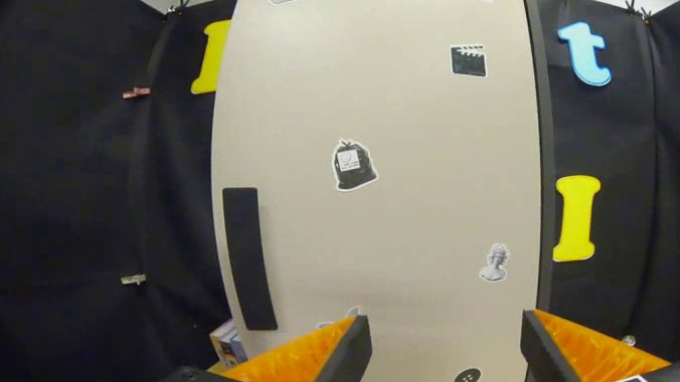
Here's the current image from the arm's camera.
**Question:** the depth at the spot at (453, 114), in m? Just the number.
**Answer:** 0.293

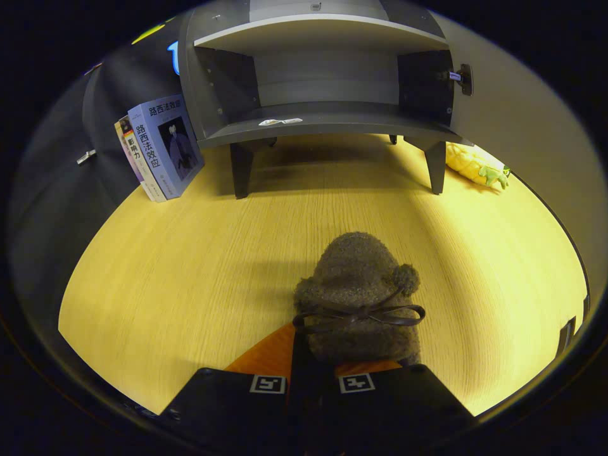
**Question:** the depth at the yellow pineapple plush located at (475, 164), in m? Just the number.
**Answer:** 0.277

